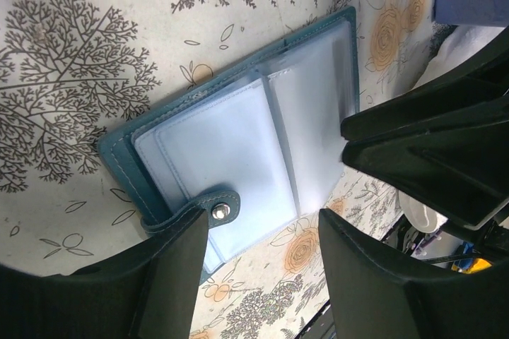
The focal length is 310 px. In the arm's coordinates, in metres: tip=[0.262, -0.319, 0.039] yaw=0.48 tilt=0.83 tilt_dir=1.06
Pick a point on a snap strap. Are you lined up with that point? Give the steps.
Snap strap: at (215, 209)
Where the gripper would land if lowered vertically: (240, 197)
Error right in the picture ≈ -0.017 m
Error up in the picture ≈ -0.002 m
Picture right, in the arm's axes = (cos(yaw), sin(yaw)) = (cos(0.48), sin(0.48)) = (0.887, 0.462)
Picture up, in the arm's axes = (-sin(yaw), cos(yaw)) = (-0.462, 0.887)
Move = error right · picture right + error up · picture up = -0.017 · (0.887, 0.462) + (-0.002) · (-0.462, 0.887) = (-0.014, -0.010) m
New position = tip + move = (0.262, -0.319) + (-0.014, -0.010) = (0.248, -0.329) m
Length of the move = √((-0.014)² + (-0.010)²) = 0.017 m
Lined up (within 0.02 m)? 0.017 < 0.02, so yes
